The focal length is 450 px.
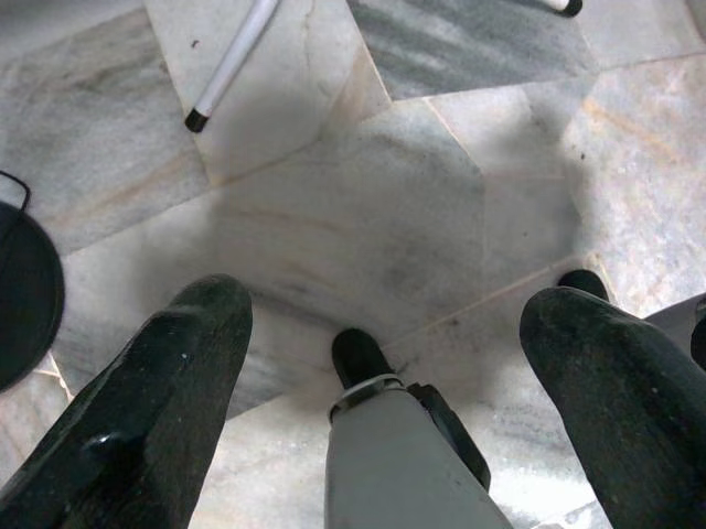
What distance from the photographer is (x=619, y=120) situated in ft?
2.196

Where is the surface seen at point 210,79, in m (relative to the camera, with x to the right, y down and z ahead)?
(-0.214, -0.267, 0.637)

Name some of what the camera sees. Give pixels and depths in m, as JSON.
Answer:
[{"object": "marble floor", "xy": [364, 198], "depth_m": 0.645}]

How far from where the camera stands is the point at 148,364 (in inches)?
2.47

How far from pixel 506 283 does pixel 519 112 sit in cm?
25.5

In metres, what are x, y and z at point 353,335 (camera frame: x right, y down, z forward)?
(-0.008, 0.097, 0.624)

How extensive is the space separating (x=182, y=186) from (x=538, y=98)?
1.769 ft

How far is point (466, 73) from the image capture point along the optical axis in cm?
66.1

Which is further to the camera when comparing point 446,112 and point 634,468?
point 446,112

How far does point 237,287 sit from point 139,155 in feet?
2.108

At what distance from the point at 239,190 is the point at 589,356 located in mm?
614

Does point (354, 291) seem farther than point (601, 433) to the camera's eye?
Yes

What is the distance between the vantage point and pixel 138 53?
648 mm

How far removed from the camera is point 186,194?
25.17 inches

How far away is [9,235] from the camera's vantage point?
0.615 meters

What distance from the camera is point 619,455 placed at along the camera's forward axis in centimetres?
6.9

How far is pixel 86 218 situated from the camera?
2.078 feet
